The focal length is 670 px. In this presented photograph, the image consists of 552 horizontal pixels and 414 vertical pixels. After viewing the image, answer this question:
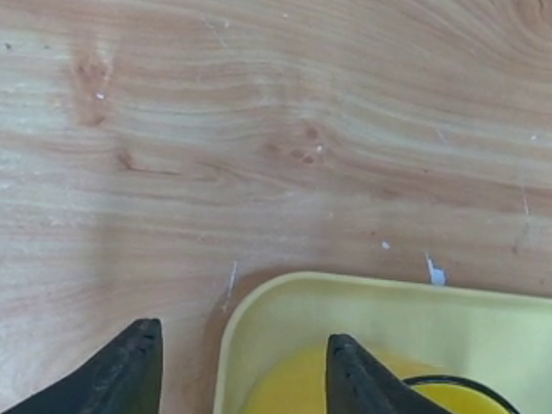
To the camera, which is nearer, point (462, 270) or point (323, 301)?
point (323, 301)

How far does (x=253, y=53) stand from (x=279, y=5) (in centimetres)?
2.3

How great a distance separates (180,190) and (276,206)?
0.132ft

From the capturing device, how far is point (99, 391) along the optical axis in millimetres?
99

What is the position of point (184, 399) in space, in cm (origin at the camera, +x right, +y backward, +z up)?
(-3.7, -26.4, -7.9)

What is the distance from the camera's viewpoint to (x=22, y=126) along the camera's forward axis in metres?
0.251

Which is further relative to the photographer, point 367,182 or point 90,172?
point 367,182

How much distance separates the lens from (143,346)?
0.410 feet

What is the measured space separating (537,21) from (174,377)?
0.230 metres

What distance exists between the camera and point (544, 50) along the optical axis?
0.318 metres

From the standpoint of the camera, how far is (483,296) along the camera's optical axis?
29.4cm

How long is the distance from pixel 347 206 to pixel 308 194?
1.8 centimetres

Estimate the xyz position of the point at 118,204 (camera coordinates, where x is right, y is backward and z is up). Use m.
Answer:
(-0.062, -0.260, 0.001)

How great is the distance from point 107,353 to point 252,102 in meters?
0.173

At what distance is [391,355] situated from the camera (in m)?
0.285

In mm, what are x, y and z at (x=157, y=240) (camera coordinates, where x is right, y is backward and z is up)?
(-48, -264, -13)

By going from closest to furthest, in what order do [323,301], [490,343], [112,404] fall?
[112,404] < [323,301] < [490,343]

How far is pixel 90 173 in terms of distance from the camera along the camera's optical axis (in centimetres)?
25.8

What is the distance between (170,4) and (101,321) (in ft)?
0.423

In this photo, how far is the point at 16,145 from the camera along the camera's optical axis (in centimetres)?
25.0

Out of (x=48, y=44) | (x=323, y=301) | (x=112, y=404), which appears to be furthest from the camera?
(x=323, y=301)

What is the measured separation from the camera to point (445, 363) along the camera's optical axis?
11.62 inches

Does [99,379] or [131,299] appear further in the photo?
[131,299]
